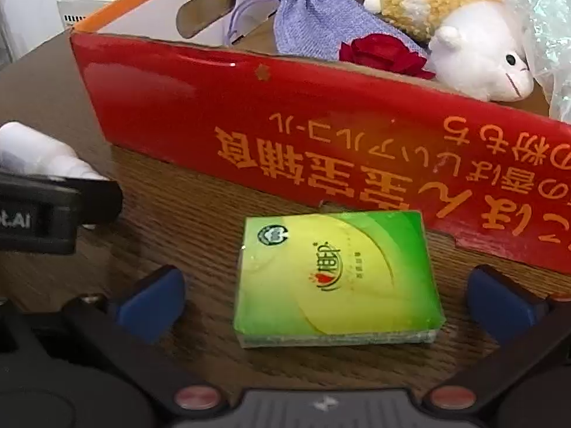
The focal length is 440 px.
Operator: how far away is the green packet from the camera in this shot
Use cm.
Robot: Around 13.7 cm
Operator: How wide should I open the fingers to get around the green packet (cm)?
Robot: Around 6.4 cm
Operator: Guess how far the box seen at <520, 184> is from the lens. Use cm.
Robot: Around 13.5 cm
